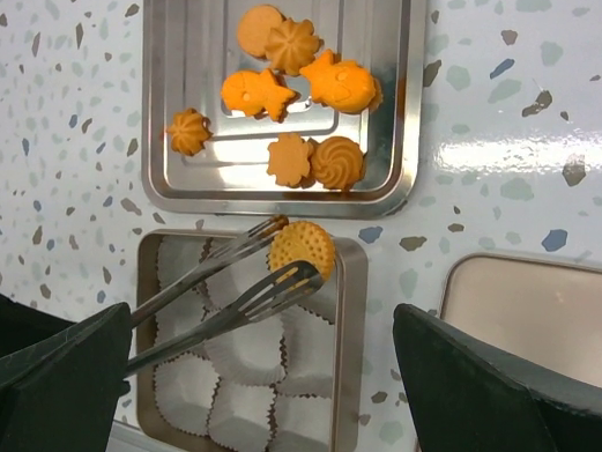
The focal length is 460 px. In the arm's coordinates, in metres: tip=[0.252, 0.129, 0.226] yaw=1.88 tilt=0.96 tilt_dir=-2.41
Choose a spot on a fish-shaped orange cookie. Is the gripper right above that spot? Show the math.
Fish-shaped orange cookie: at (250, 91)
Going straight down, the gripper lands at: (410, 278)
Gap right in the image ≈ -0.123 m
Gap up in the image ≈ 0.148 m
Image right, in the arm's axes = (cos(yaw), sin(yaw)) = (cos(1.88), sin(1.88)) = (-0.304, 0.953)
Image up, in the arm's axes = (-sin(yaw), cos(yaw)) = (-0.953, -0.304)
Move = gap right × image right + gap up × image up = -0.123 × (-0.304, 0.953) + 0.148 × (-0.953, -0.304) = (-0.104, -0.162) m
Target = tip + move = (0.252, 0.129) + (-0.104, -0.162) = (0.148, -0.033) m
Distance to move = √((-0.104)² + (-0.162)²) = 0.193 m
Lined up (within 0.02 m)? 0.193 ≥ 0.02, so no
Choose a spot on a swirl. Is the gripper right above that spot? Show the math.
Swirl: at (337, 163)
Going straight down, the gripper lands at: (410, 278)
Gap right in the image ≈ -0.049 m
Gap up in the image ≈ 0.085 m
Image right, in the arm's axes = (cos(yaw), sin(yaw)) = (cos(1.88), sin(1.88)) = (-0.304, 0.953)
Image up, in the arm's axes = (-sin(yaw), cos(yaw)) = (-0.953, -0.304)
Move = gap right × image right + gap up × image up = -0.049 × (-0.304, 0.953) + 0.085 × (-0.953, -0.304) = (-0.066, -0.073) m
Target = tip + move = (0.252, 0.129) + (-0.066, -0.073) = (0.186, 0.056) m
Distance to move = √((-0.066)² + (-0.073)²) = 0.098 m
Lined up (within 0.02 m)? 0.098 ≥ 0.02, so no
